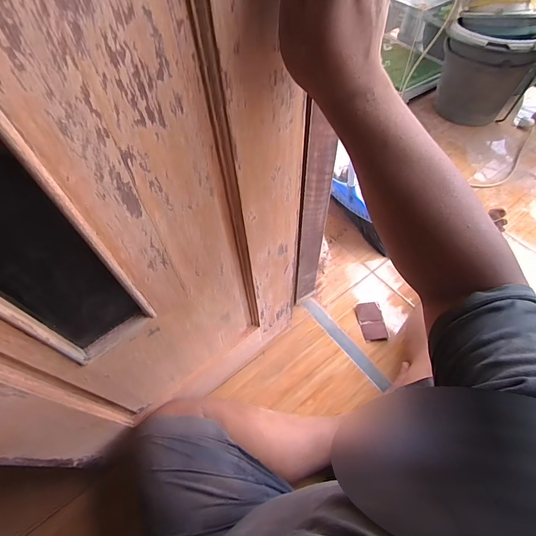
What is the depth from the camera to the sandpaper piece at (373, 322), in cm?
84.1
